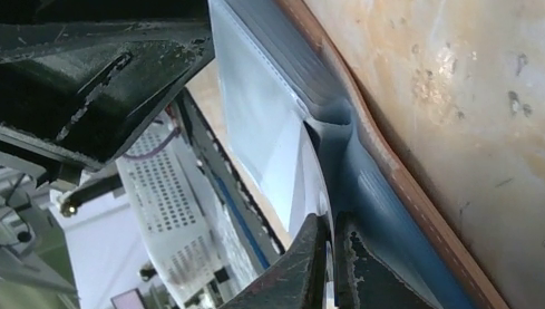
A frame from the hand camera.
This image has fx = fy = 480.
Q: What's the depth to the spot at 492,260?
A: 9.7 cm
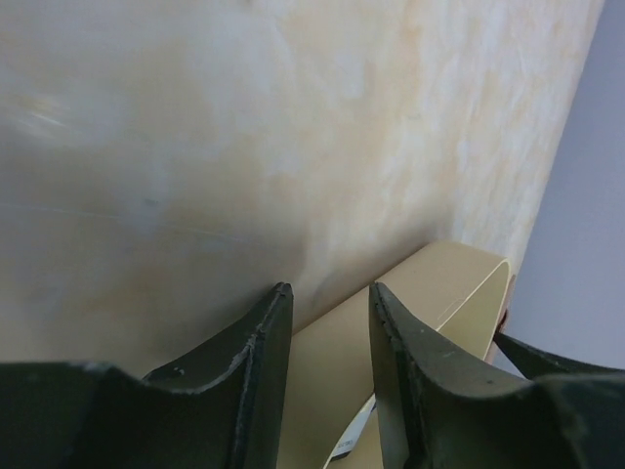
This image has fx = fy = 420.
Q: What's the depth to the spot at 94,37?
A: 7.8 cm
